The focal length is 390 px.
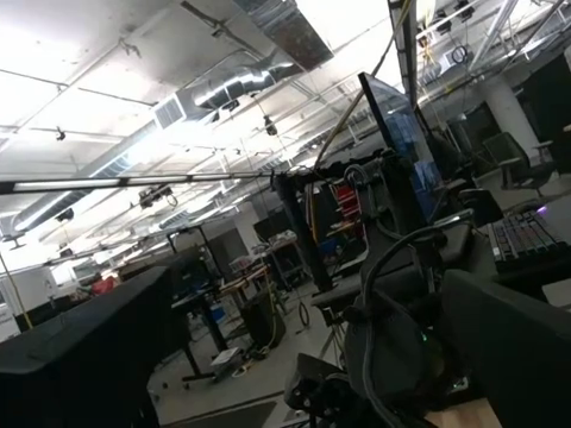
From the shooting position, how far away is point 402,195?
0.47 meters

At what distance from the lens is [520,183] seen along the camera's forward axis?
14.912 feet

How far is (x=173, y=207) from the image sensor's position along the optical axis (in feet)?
17.13

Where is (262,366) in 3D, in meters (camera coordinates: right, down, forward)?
(-0.238, 1.546, 3.868)

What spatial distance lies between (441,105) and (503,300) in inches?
211.29

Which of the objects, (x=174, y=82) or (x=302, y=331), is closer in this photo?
(x=174, y=82)

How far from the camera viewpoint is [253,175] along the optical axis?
5.22 meters

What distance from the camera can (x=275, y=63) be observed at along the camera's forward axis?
3.78 m

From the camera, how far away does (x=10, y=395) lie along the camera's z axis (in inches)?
1.88

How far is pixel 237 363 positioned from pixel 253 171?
2.45m

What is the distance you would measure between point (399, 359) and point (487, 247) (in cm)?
96.2

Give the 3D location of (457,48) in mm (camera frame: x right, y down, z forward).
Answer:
(2079, -2013, 4723)

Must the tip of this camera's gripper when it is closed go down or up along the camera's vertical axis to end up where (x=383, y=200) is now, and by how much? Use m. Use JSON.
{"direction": "up", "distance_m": 0.037}

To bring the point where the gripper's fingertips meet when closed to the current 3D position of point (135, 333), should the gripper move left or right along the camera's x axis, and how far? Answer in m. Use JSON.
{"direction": "left", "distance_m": 0.039}

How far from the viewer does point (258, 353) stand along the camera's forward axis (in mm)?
4190

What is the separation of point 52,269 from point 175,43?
131.65 inches

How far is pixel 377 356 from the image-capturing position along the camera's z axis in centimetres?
28.1

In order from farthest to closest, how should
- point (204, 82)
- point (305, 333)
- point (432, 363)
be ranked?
point (305, 333)
point (204, 82)
point (432, 363)

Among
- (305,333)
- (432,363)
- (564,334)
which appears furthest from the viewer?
(305,333)

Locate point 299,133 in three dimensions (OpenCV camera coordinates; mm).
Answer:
(177, -1078, 5200)

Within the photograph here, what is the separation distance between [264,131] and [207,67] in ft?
5.06

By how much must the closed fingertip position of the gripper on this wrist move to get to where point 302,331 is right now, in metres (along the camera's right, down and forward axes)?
(0.185, 1.314, 4.273)

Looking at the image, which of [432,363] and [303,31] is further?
[303,31]

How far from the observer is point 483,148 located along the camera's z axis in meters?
4.78

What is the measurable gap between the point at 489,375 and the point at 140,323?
0.260 feet

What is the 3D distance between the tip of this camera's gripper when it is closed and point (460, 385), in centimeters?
64.8

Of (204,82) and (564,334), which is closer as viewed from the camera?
(564,334)
